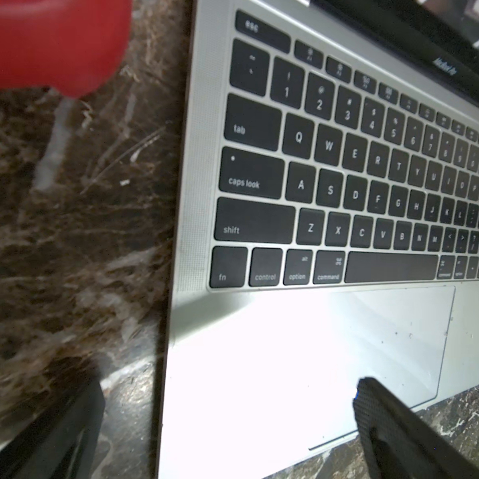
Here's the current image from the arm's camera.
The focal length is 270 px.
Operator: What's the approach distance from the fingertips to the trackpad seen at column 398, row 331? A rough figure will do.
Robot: The trackpad seen at column 398, row 331: 0.07 m.
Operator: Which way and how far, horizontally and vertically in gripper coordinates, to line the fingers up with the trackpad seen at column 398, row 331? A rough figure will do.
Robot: The gripper should go 0.12 m to the right and 0.05 m down.
